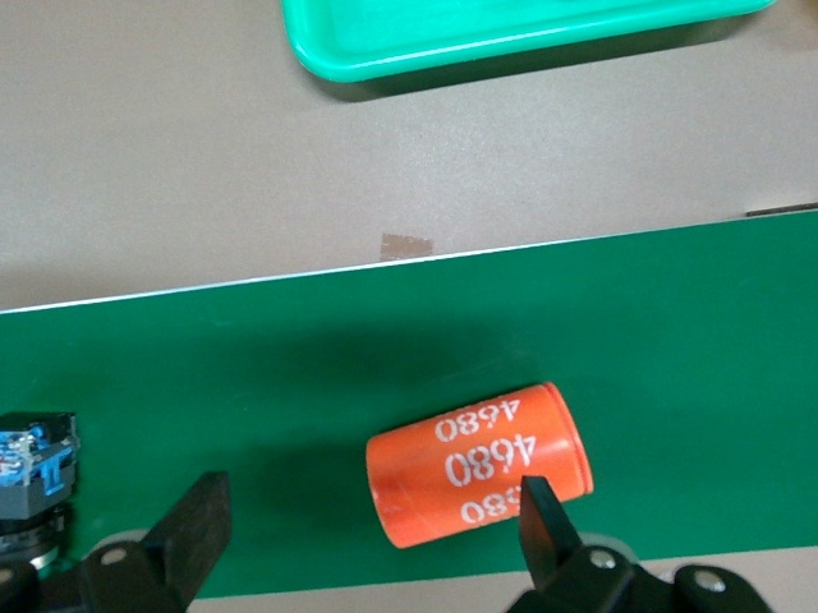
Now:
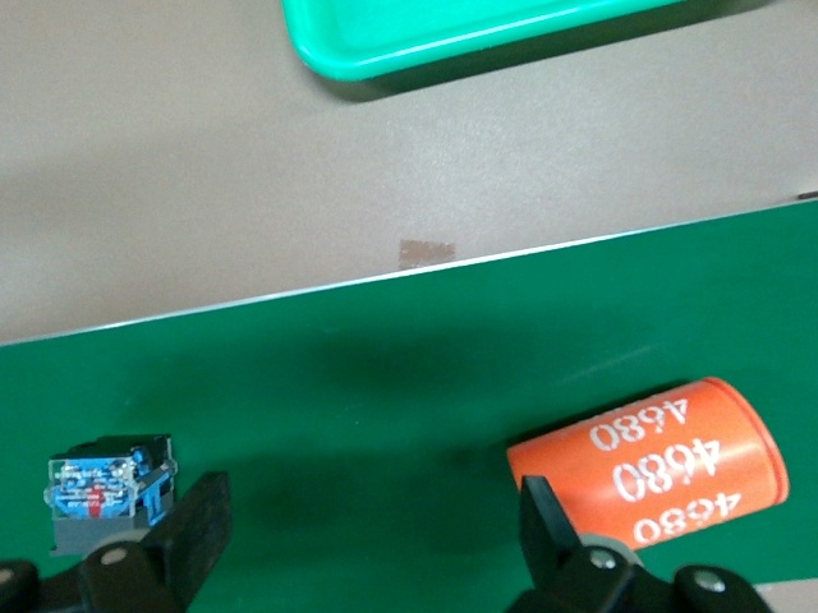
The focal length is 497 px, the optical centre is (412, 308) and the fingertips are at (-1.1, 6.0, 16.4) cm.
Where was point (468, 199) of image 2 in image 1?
[447, 199]
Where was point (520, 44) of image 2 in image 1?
[503, 58]
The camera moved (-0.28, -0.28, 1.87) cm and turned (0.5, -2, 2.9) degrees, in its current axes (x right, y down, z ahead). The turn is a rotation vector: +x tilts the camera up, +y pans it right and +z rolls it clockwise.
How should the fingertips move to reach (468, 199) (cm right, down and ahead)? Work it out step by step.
In image 1: (447, 199)
Lens distortion: small
Without the rotation = (447, 199) rotated by (-0.5, 2, -2.9) degrees = (459, 201)
Disparity in x = 459 - 468 = -9 px, too small to triangulate
Depth ≈ 25.7 cm
Right of the camera = (x - centre x) × depth / focal length = (468 - 412) × 25.7 / 497 = 2.9 cm
Down from the camera = (y - centre y) × depth / focal length = (199 - 308) × 25.7 / 497 = -5.6 cm
Offset = (right, down, depth) - fingertips = (2.9, -5.6, 25.7) - (-1.1, 6.0, 16.4) = (4.0, -11.6, 9.3) cm
Would the fingertips close on that exact spot? no
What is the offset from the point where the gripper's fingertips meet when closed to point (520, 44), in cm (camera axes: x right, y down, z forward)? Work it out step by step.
In image 1: (503, 58)
Lens distortion: small, but the parallax is too slight for a reliable depth
Depth ≈ 24.6 cm
Right of the camera ≈ 5.4 cm
Down from the camera ≈ -13.3 cm
Offset = (right, down, depth) - fingertips = (5.4, -13.3, 24.6) - (-1.1, 6.0, 16.4) = (6.5, -19.3, 8.2) cm
Would the fingertips close on that exact spot? no
